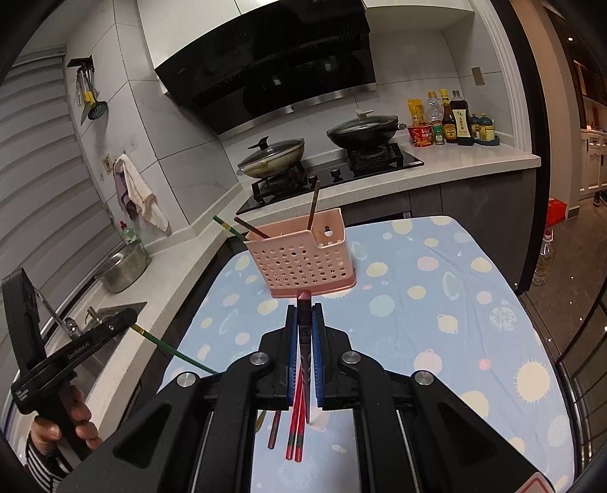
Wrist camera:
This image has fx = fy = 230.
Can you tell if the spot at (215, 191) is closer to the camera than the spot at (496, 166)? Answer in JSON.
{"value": false}

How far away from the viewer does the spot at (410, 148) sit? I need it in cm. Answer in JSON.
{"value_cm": 98}

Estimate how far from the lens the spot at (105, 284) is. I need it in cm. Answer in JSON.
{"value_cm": 69}

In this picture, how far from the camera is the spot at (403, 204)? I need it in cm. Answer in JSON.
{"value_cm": 73}

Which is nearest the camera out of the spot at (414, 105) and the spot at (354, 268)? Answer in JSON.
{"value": "spot at (354, 268)"}

